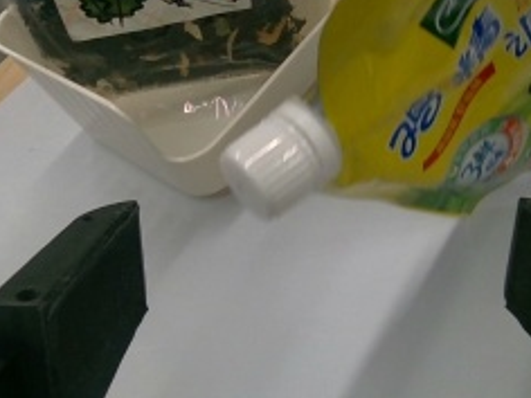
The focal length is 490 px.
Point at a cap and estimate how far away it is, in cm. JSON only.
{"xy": [282, 160], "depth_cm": 10.2}
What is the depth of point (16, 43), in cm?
28.1
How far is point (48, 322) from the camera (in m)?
0.064
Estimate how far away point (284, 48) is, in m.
0.306
